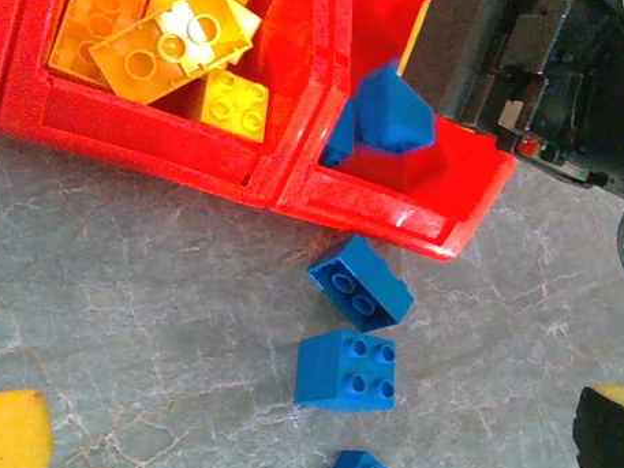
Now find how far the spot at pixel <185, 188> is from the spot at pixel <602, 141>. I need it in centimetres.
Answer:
approx. 18.5 centimetres
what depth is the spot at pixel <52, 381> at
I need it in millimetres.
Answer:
approx. 213 millimetres
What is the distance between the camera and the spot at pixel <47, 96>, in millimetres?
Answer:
approx. 201 millimetres
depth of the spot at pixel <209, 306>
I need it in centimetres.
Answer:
approx. 25.9 centimetres
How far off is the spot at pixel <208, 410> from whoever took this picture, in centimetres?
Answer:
approx. 24.3 centimetres
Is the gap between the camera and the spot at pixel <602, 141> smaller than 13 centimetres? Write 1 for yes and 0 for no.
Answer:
0
